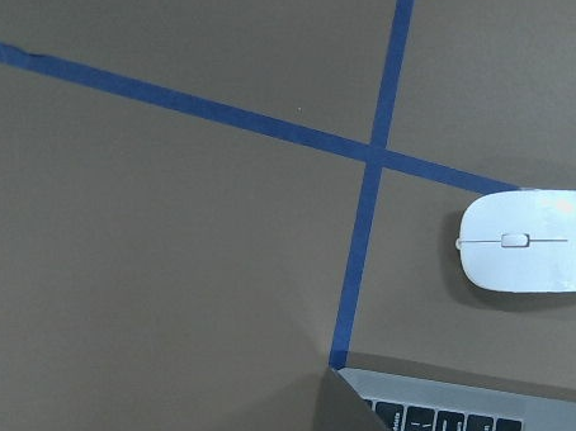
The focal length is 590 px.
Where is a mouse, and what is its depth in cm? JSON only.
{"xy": [529, 241], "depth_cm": 32.5}
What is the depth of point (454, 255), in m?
0.337
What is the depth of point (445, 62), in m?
0.340
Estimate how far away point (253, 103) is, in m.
0.309
